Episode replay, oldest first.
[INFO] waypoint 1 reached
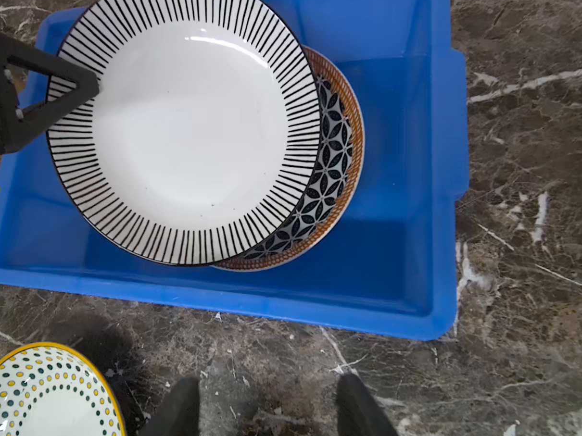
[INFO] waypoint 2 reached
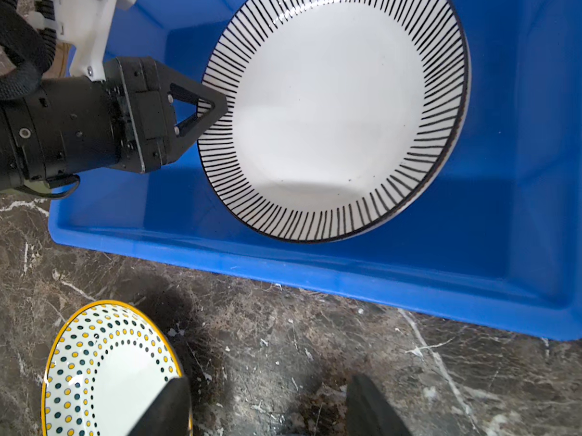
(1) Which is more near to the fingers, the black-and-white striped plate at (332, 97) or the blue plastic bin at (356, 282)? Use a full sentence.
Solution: Of the black-and-white striped plate at (332, 97) and the blue plastic bin at (356, 282), the one with less distance to the fingertips is the blue plastic bin.
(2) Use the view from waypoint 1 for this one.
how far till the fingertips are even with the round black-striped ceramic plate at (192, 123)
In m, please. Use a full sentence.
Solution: The gripper's remaining advance to be level with the round black-striped ceramic plate at (192, 123) is 0.209 meters.
